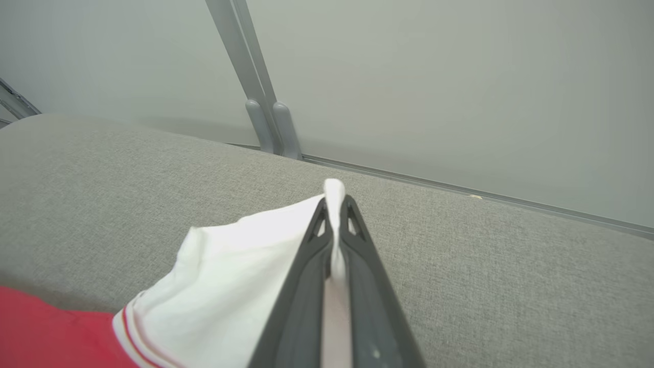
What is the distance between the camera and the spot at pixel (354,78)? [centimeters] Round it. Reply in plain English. The range from the camera to the spot at pixel (354,78) is 45 centimeters.
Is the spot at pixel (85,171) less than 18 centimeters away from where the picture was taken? No
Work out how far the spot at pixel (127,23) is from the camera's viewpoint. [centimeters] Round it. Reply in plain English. In camera coordinates, the spot at pixel (127,23) has a depth of 49 centimeters.
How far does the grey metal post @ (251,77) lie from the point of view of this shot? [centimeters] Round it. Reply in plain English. The grey metal post @ (251,77) has a depth from the camera of 52 centimeters.
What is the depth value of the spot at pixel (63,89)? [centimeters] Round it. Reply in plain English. Measured from the camera, the spot at pixel (63,89) is 73 centimeters away.
